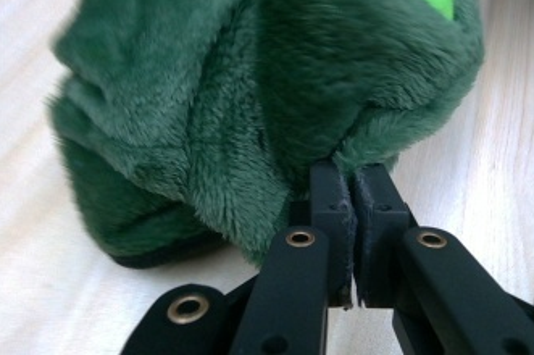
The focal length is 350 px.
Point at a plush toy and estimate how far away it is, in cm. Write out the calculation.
Location: (237, 105)
Edge pixels: (52, 117), (449, 117)
Apparent span = 449 - 52 = 397 px
True span ≈ 10.9 cm
Distance from the camera = focal length × true span / apparent span = 350 × 10.9 / 397 = 9.6 cm
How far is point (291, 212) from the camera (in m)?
0.086
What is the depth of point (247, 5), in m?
0.089
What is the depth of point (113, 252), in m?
0.116
